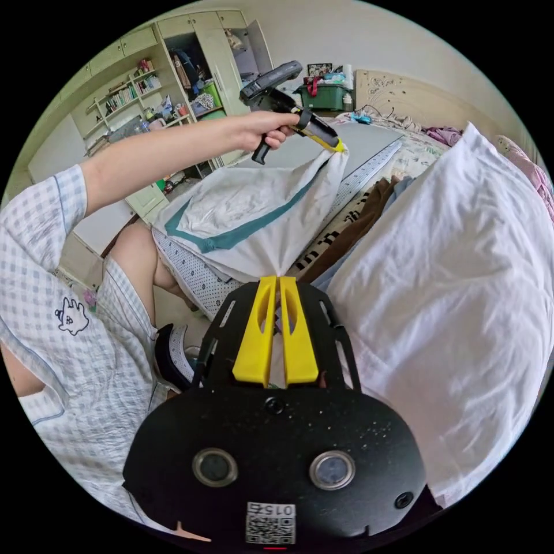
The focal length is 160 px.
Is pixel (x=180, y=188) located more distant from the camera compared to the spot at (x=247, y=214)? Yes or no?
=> yes
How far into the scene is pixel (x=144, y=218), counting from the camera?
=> 1.690m
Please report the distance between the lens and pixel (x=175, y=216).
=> 0.462m
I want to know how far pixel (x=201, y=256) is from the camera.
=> 0.354m
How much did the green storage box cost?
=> Can't tell from the photo.
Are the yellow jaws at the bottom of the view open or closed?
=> Nearly or fully closed.
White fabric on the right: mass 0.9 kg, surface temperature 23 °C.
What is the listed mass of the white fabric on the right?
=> The listed mass of the white fabric is 0.9 kg.
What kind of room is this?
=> It looks like a bedroom, with a bed and shelves.
